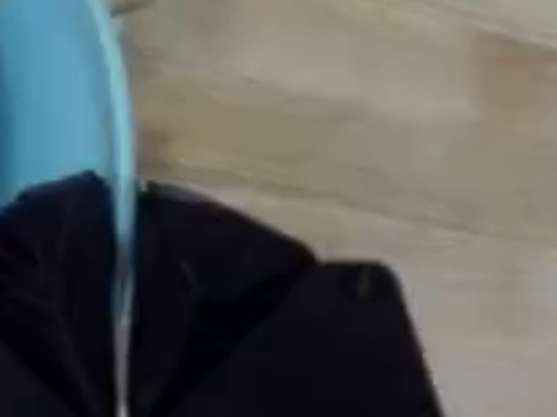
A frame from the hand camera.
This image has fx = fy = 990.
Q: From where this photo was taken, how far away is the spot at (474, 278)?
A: About 46.9cm.
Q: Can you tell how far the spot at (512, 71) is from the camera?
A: About 46.9cm.
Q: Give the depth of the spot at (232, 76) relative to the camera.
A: It's 40.0cm away.
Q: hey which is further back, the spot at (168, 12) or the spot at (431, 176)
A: The spot at (431, 176) is more distant.
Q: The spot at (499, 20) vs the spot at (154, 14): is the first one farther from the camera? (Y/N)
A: Y
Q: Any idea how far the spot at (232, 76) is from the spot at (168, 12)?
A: My estimate is 3.8cm.
